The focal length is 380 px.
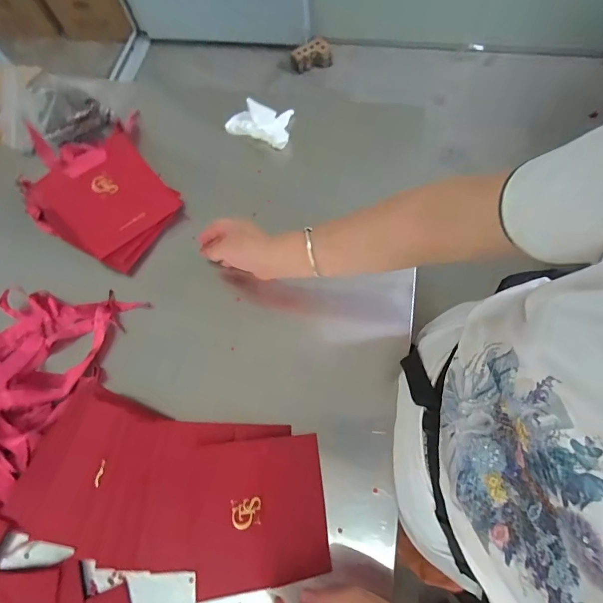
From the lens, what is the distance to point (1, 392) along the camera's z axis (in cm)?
45.3

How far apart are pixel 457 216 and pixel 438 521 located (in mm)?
284

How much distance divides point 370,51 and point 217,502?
204.0cm

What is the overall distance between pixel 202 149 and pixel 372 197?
373 mm

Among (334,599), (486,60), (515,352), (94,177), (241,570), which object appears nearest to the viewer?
(515,352)

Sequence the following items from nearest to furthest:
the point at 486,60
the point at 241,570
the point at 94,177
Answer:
the point at 241,570
the point at 94,177
the point at 486,60

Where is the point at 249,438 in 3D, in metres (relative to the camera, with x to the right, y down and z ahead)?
(-0.059, 0.154, 0.428)

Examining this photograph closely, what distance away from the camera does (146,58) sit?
1905mm

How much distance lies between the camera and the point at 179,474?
0.404 m

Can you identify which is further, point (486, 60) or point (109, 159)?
point (486, 60)

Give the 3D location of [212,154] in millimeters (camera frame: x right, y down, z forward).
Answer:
(-191, -314, 816)

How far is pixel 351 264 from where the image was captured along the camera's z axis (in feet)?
1.387

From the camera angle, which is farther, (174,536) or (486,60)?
(486,60)

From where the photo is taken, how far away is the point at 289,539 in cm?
39.7

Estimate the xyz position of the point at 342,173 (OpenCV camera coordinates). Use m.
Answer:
(0.081, -0.251, 0.746)

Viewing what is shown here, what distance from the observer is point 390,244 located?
392 millimetres

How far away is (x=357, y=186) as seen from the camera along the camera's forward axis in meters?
0.767

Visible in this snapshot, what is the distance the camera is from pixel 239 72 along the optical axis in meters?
1.814

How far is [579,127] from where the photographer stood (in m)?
1.691

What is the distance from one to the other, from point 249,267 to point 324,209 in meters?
0.391

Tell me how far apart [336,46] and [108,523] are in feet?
6.545

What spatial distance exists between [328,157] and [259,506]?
59.6 centimetres
